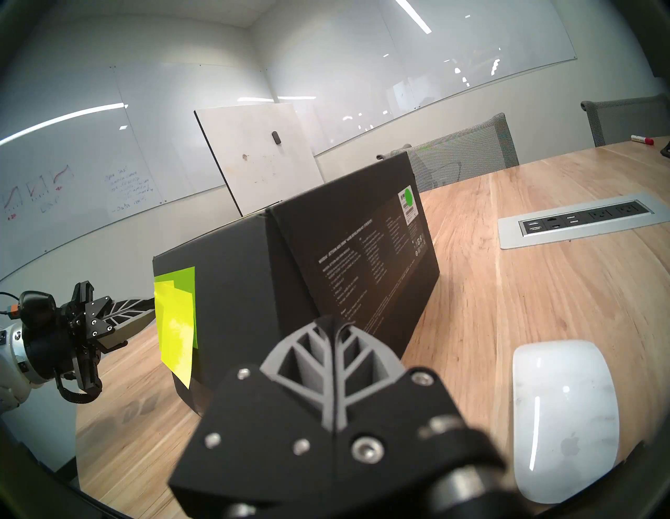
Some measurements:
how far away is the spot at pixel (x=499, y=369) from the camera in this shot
About 0.160 m.
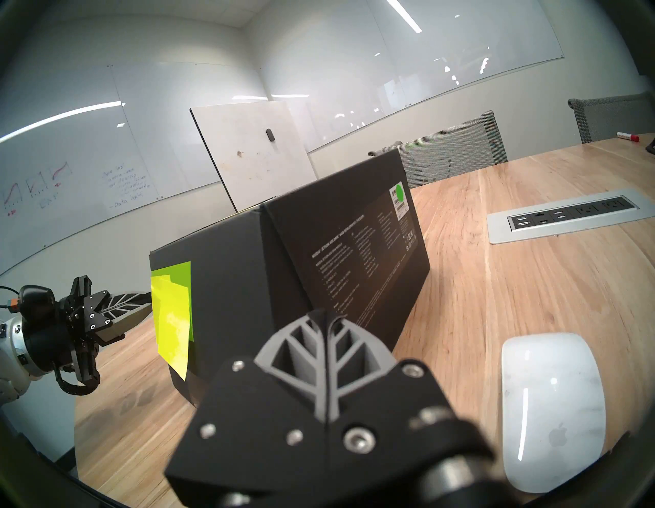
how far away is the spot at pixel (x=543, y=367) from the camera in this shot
About 0.122 m.
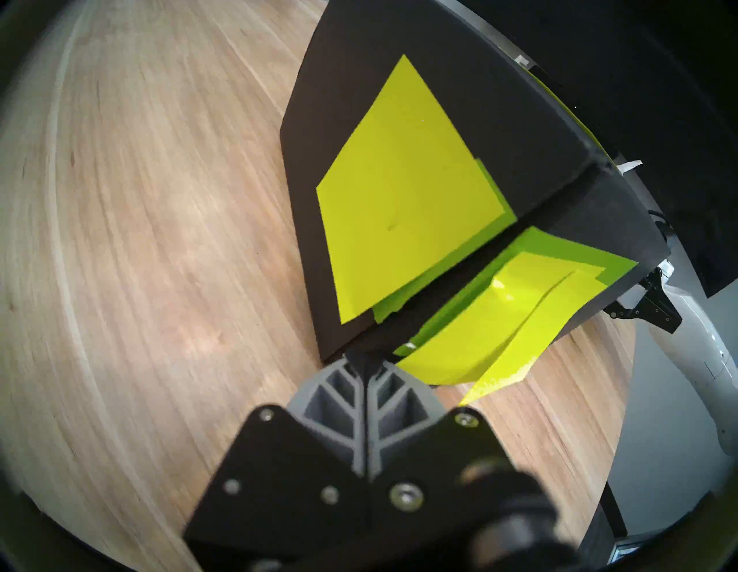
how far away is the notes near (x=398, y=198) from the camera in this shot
About 0.108 m.
